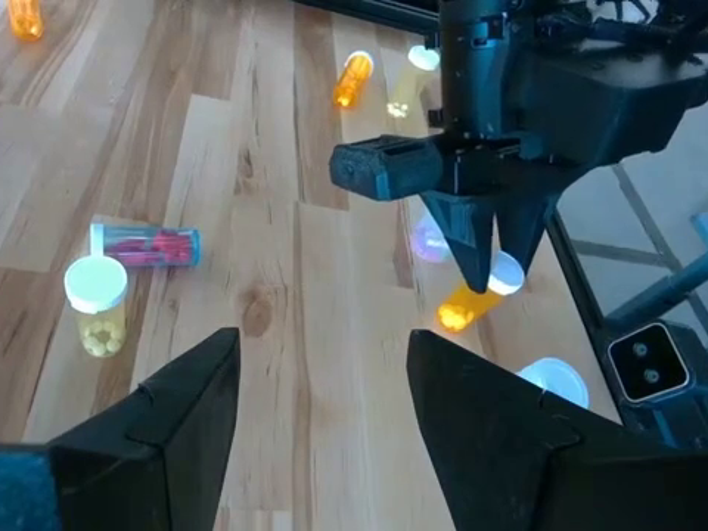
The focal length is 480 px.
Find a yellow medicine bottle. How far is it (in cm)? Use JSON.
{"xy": [98, 278], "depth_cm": 21.6}
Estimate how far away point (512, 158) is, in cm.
23.7
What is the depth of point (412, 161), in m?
0.236
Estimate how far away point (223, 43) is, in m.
0.457
